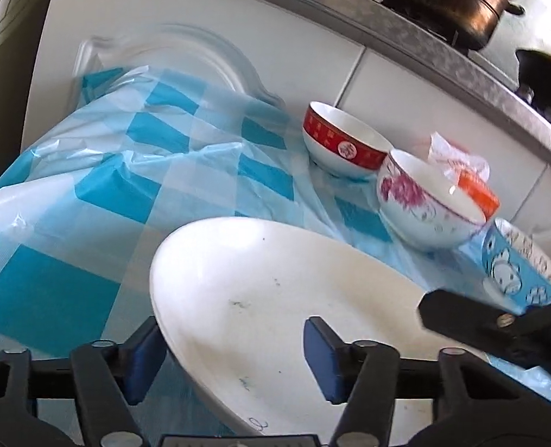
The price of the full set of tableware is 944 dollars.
Q1. If I'm looking through this camera, how far away is the spot at pixel (95, 182)? I need it in centimeters. A rough figure will do. Spell it out.
A1. twenty-three centimetres

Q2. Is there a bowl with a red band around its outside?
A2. Yes

Q3. Is the spot at pixel (8, 10) further back in the scene than the spot at pixel (103, 102)? Yes or no?
A3. yes

Q4. Next: the spot at pixel (245, 146) or the white shallow plate at (282, 297), which is closer to the camera?
A4. the white shallow plate at (282, 297)

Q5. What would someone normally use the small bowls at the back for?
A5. Holding or serving food

Q6. Could you estimate how far the blue-checked tablecloth at (59, 264) is from the camera? I need it in centimeters. A rough figure will do. Spell it out.
A6. seventeen centimetres

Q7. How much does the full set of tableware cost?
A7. The full set of tableware costs 944 dollars.

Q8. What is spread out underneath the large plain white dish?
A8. A blue and white checked cloth

